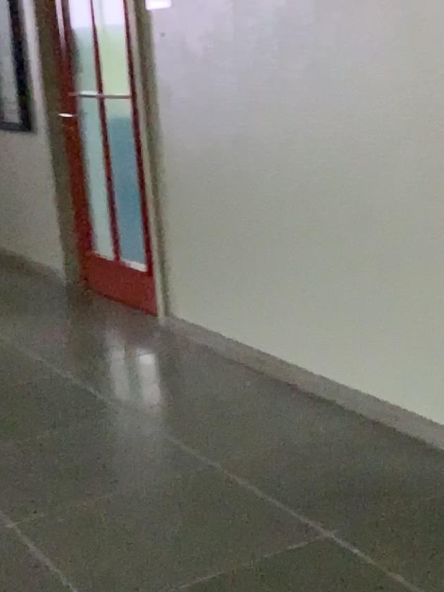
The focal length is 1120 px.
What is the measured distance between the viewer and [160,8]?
16.3ft

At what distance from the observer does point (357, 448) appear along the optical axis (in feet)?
12.3

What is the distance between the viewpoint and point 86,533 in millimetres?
3272

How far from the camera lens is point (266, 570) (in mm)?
2960

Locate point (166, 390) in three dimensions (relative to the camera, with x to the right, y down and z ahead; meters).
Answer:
(-0.22, 0.38, 4.50)

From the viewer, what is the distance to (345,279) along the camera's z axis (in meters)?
4.06

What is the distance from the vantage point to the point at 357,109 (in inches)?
150

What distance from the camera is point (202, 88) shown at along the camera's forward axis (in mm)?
4738

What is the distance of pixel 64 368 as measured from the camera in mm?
4879

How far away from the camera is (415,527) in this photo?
3117 millimetres
